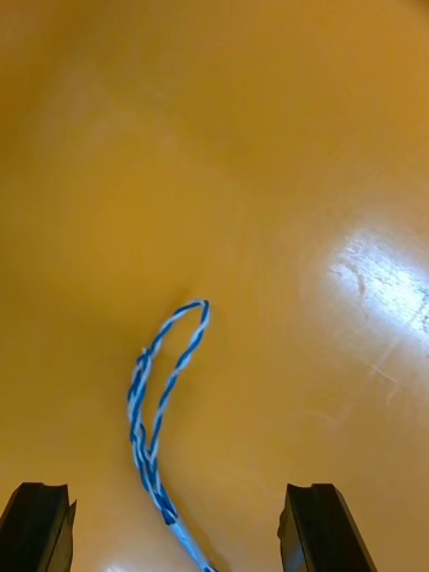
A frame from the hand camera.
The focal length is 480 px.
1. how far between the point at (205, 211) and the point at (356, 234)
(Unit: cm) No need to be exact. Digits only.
5
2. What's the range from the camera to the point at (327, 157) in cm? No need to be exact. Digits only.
14
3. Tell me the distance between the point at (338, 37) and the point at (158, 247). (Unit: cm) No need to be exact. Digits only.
8
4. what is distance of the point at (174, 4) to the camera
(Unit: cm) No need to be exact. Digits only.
13
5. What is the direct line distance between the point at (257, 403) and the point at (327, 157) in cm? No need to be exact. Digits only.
8
